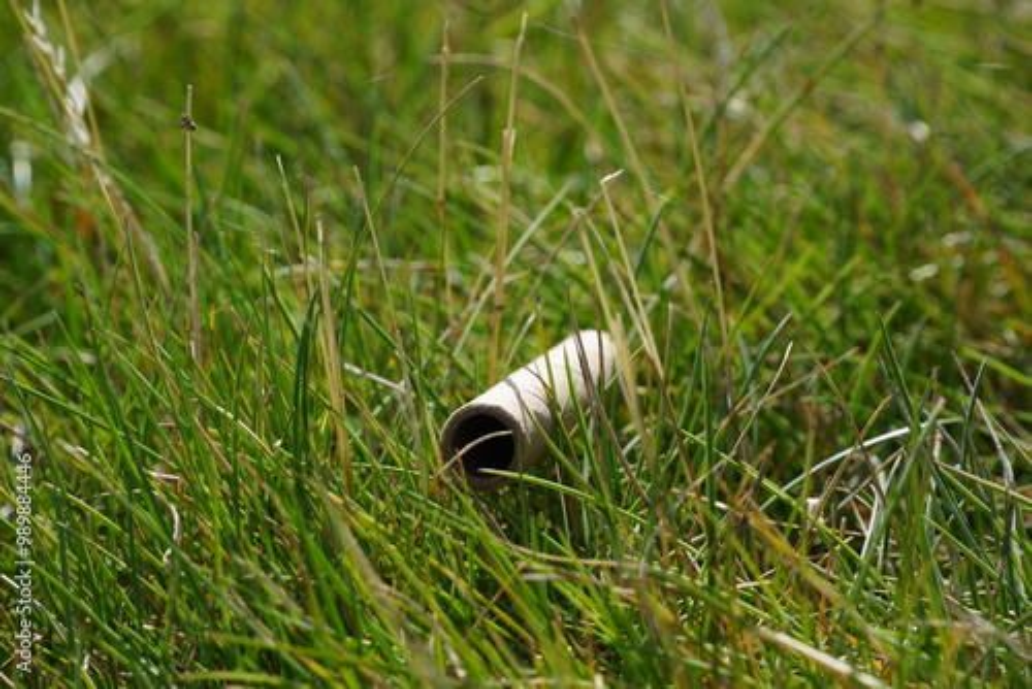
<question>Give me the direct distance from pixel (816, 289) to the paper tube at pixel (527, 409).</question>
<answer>8.2 inches</answer>
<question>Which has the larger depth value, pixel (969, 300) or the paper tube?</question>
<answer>pixel (969, 300)</answer>
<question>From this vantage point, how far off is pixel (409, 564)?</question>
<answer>20.4 inches</answer>
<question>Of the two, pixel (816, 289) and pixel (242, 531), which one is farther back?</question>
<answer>pixel (816, 289)</answer>
